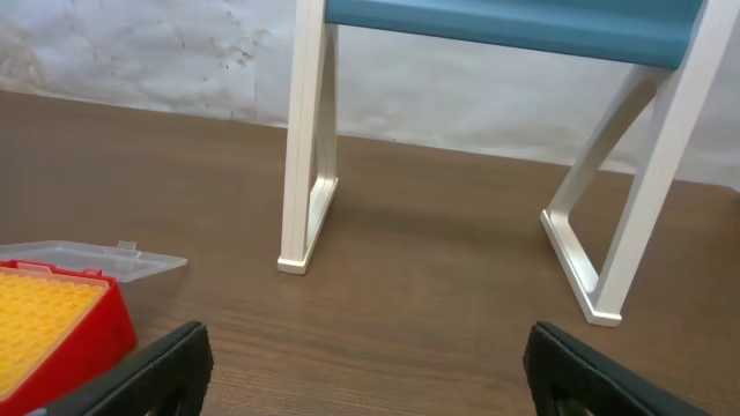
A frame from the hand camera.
**Could you tell me how far to the left or right the blue cloth located at (x=628, y=30) is from the fingers?**
right: 177 millimeters

**How big a vertical shift, in the gripper's own frame, aims the gripper at the blue cloth located at (x=628, y=30)?**
up: 60 millimeters

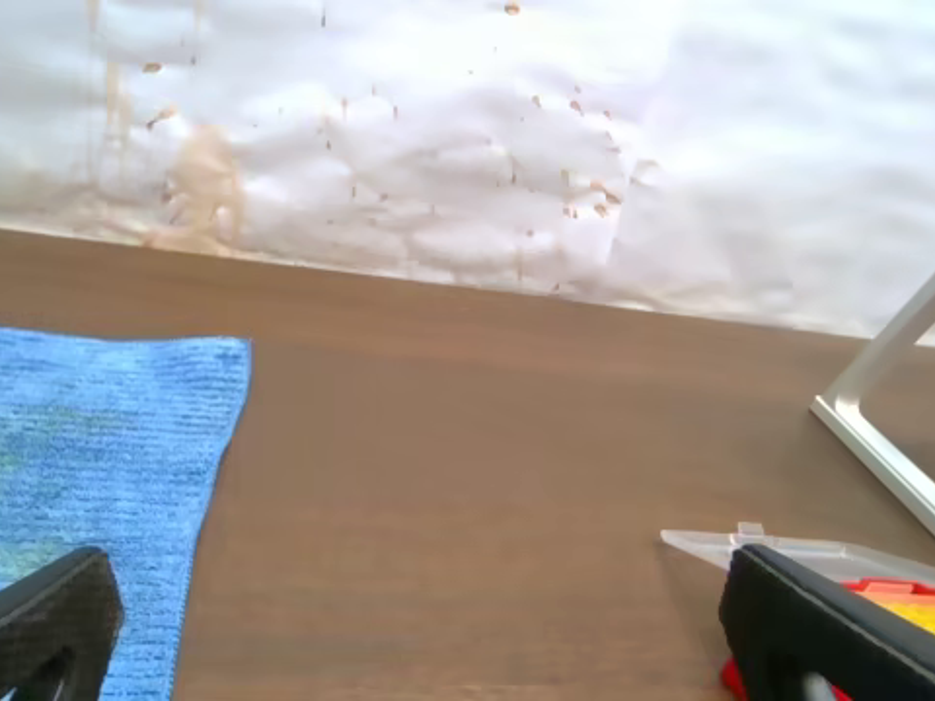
**Could you tell me how far to the left or right the blue cloth located at (x=4, y=446) is from the fingers?**
left: 230 millimeters

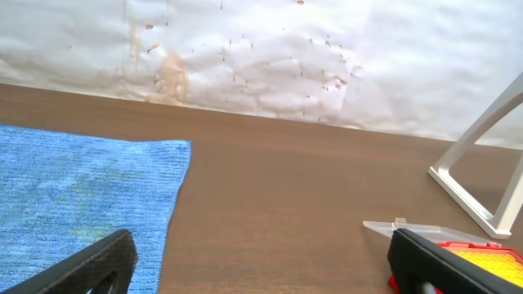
**Could you tell me how far to the left or right the blue cloth located at (x=87, y=186) is from the fingers?**
left: 230 millimeters

